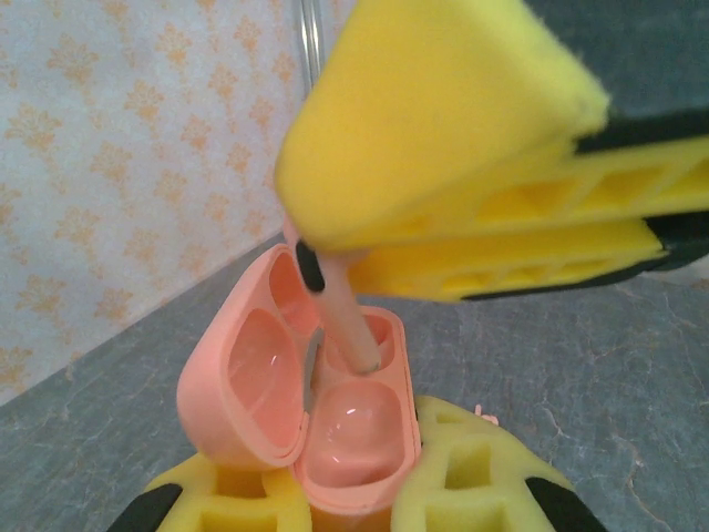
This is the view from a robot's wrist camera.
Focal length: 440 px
The open coral-pink charging case at <357, 443> is at a depth of 7.3cm.
The scene depth at the coral-pink earbud at <339, 316> is 7.2cm.
In this image, the depth of the surface at <353, 284> is roughly 7.5cm.
Relative to the camera, the surface at <80, 206> sits at a depth of 55.7cm.
In the comparison between the surface at <634, 287> and the surface at <572, 469>, the closer to the camera is the surface at <572, 469>.
The surface at <686, 358> sits 49.1cm from the camera.
The surface at <67, 285> appears at a camera distance of 56.4cm.
Judging by eye, the surface at <372, 429> is 7.6cm from the camera.
